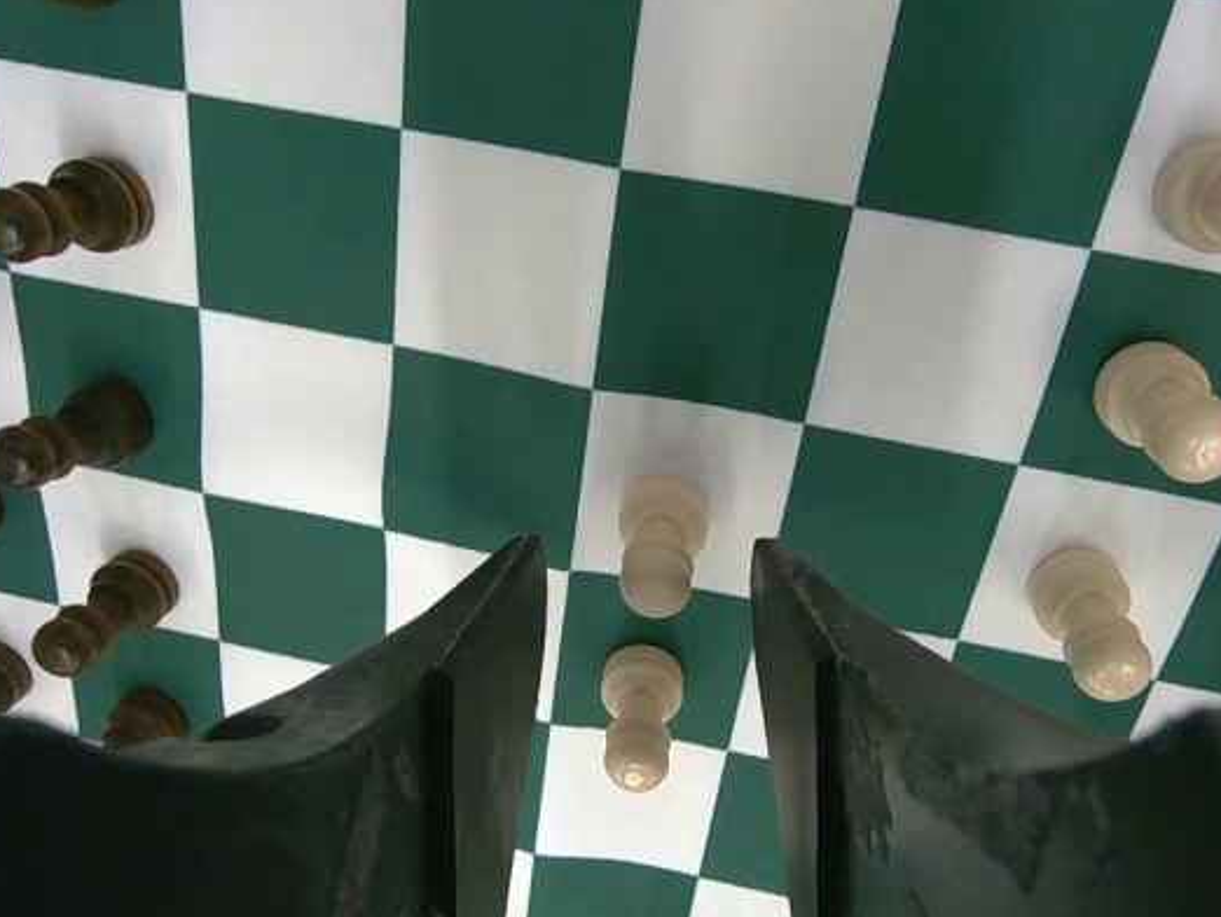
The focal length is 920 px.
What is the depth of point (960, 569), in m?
0.165
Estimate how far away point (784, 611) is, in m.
0.114
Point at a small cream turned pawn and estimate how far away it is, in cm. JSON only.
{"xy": [639, 677], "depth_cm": 17.4}
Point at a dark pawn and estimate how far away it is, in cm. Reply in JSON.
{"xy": [99, 426], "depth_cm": 16.5}
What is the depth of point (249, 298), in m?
0.163
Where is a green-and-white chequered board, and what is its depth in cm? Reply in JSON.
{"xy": [733, 181], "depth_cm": 14.4}
